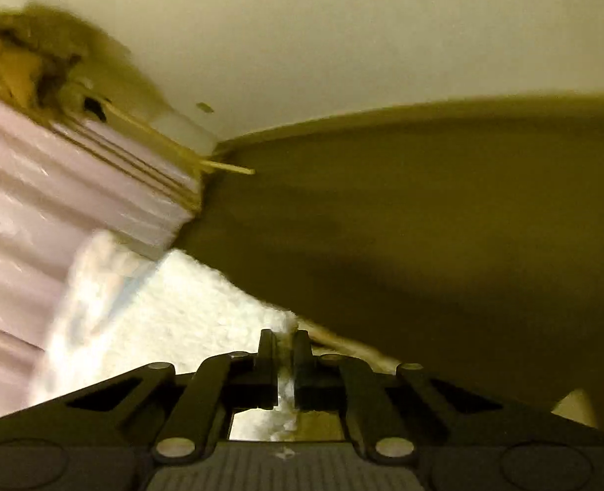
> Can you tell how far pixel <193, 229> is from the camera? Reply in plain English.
203.7 cm or so.
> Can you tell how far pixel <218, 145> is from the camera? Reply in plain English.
217.1 cm or so.
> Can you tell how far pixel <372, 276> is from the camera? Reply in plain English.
108.6 cm or so.
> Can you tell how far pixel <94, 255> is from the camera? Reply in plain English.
95.1 cm or so.
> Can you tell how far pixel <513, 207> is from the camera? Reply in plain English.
85.3 cm or so.
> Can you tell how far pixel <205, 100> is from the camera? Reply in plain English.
172.2 cm or so.
